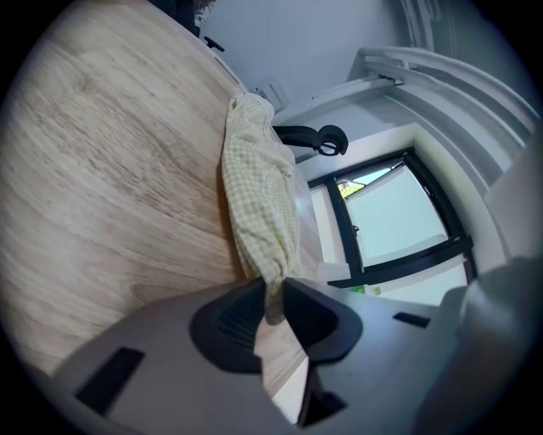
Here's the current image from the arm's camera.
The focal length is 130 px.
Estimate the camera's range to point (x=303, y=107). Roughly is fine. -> I'd estimate 43 inches.
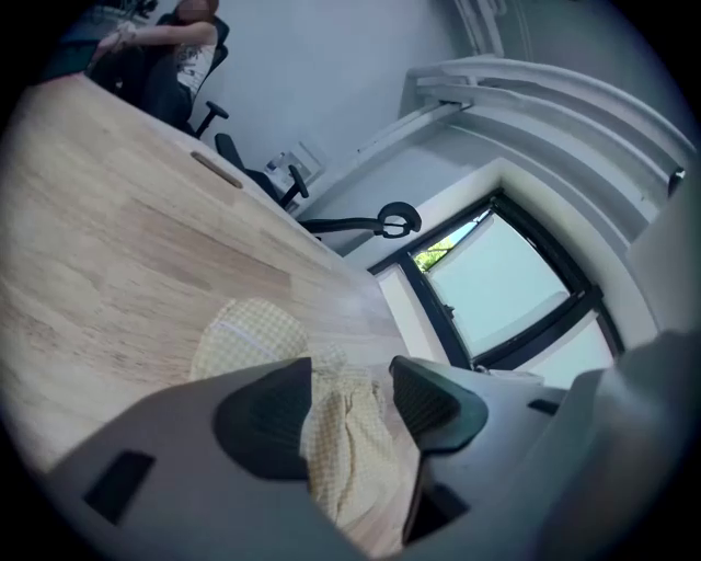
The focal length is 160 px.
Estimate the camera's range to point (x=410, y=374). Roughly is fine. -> I'd estimate 3 inches.
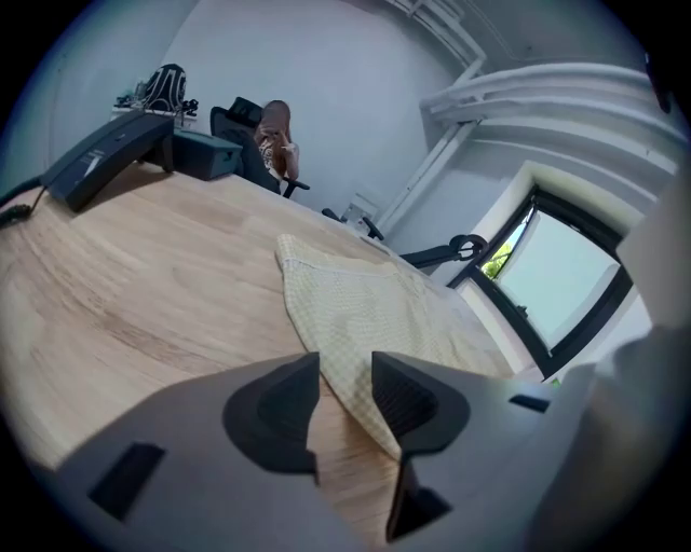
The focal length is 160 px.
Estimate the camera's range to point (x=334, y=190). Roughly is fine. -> I'd estimate 63 inches.
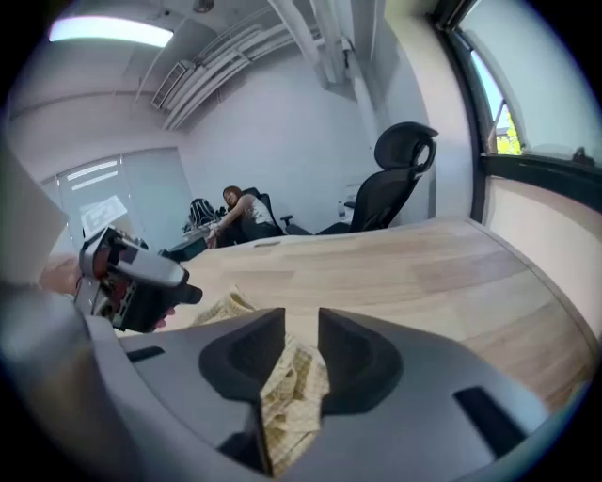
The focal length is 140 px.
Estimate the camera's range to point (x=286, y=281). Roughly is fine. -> I'd estimate 11 inches.
